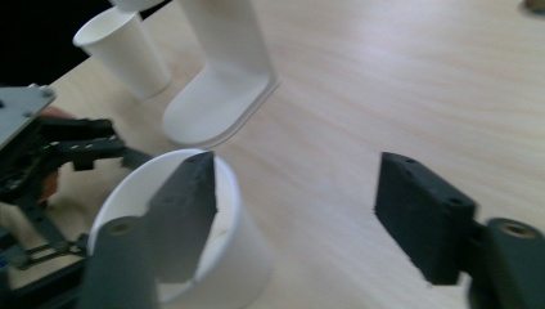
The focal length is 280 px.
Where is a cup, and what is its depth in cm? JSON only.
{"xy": [112, 37], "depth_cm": 29.2}
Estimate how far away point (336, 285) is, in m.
0.18
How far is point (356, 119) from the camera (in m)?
0.25
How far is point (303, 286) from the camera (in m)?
0.18
